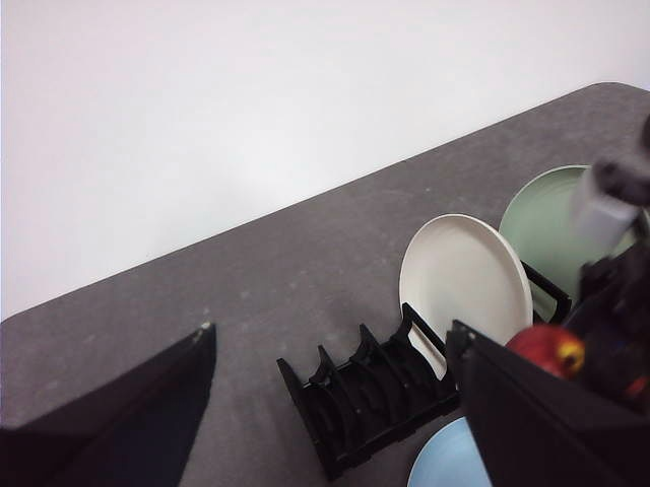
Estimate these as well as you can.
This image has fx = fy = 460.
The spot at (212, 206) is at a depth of 86.9 cm.
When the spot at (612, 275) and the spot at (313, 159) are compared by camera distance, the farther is the spot at (313, 159).
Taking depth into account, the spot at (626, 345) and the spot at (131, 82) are 71.5 cm apart.
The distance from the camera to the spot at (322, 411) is 53.6 cm.
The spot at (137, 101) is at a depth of 72.5 cm.
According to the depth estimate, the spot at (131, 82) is 70.8 cm from the camera.
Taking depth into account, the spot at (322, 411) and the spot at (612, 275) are 34.2 cm apart.
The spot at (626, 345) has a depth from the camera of 29.5 cm.
